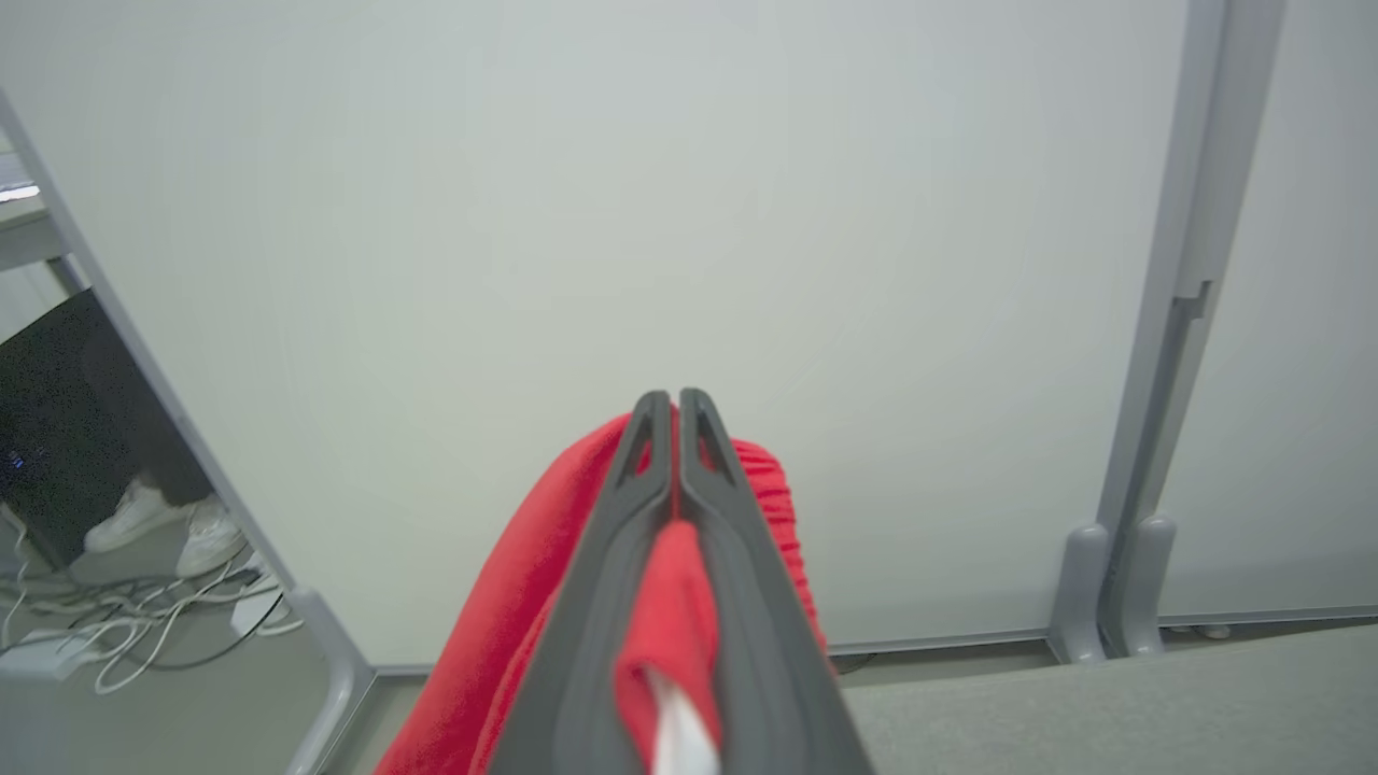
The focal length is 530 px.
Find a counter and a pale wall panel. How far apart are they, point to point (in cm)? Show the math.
Counter: pixel (1130, 690), depth ≈ 29.9 cm
Pale wall panel: pixel (645, 215), depth ≈ 44.0 cm
Gap in the image plane ≈ 43.7 cm
Depth gap = 44.0 − 29.9 = 14.1 cm
Straight-line distance = √(gap in the image plane² + depth gap²) = √(43.7² + 14.1²) = 45.9 cm
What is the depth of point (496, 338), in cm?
49.9
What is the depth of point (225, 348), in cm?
52.5
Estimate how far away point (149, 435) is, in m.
1.036
